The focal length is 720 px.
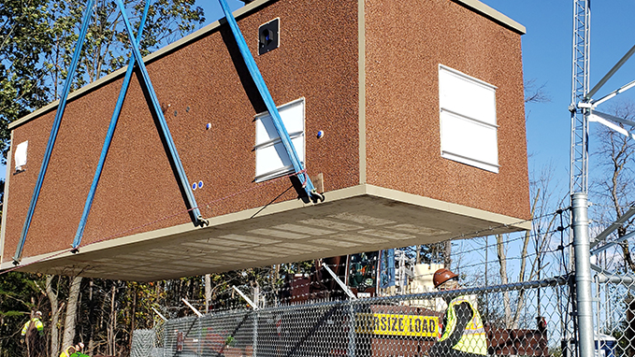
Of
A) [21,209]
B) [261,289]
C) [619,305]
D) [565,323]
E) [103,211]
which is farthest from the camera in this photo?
[261,289]

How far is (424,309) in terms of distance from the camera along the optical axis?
509 inches

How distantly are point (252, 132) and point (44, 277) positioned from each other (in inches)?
931

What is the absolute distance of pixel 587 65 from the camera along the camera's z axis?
12.4 m

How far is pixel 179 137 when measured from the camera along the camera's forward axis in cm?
994

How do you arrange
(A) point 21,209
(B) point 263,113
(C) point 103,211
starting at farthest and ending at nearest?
1. (A) point 21,209
2. (C) point 103,211
3. (B) point 263,113

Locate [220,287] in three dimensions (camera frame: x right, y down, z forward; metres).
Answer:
(-3.92, 4.39, 28.65)

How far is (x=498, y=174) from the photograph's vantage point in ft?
29.7

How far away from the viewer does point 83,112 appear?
471 inches

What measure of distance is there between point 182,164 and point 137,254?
8.35 ft

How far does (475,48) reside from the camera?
29.6ft

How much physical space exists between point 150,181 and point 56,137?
10.2ft

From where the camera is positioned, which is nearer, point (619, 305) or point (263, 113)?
point (619, 305)

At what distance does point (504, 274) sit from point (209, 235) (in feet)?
63.9

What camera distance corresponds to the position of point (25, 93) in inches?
1160

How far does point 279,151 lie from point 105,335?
26.1 m

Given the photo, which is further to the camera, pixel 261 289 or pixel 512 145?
pixel 261 289

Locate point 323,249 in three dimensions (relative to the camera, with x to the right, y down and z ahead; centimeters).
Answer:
(8, 112, 1115)

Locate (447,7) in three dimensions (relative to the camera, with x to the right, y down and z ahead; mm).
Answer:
(1560, -2051, 8726)

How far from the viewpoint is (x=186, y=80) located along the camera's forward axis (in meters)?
9.98

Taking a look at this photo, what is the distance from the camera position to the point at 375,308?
12.7 m

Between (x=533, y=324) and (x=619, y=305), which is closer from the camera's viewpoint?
(x=619, y=305)

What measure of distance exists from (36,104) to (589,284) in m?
30.2
